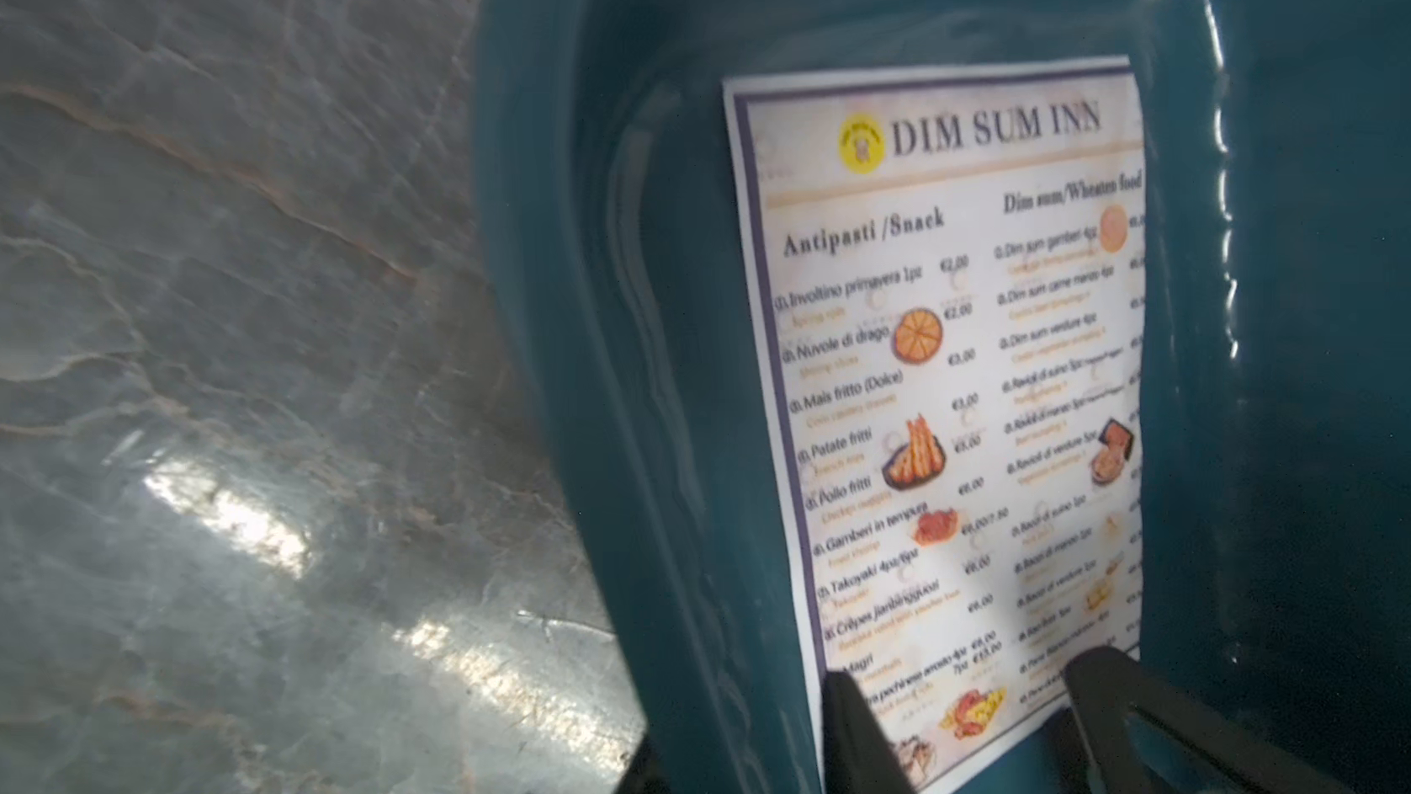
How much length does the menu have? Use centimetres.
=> 19.2 cm
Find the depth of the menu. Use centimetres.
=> 13.6 cm
